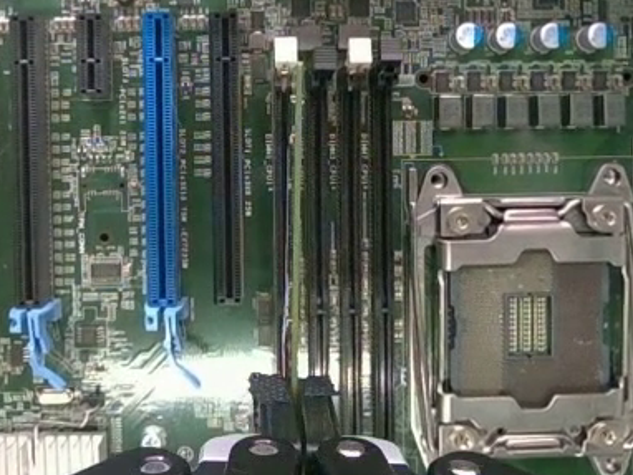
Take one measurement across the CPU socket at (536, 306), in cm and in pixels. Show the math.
Physical span ~ 8.3 cm
Opposite edges: (536, 197), (536, 455)
Span in the image = 455 - 197 = 258 px
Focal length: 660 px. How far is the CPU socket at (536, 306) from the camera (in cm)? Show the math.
Depth = focal length * physical span / span in the image = 660 * 8.3 / 258 = 21.2 cm
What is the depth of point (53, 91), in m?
0.21
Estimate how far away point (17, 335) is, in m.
0.21
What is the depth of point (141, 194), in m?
0.21
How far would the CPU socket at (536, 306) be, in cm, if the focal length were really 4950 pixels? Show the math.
Depth = focal length * physical span / span in the image = 4950 * 8.3 / 258 = 159.2 cm
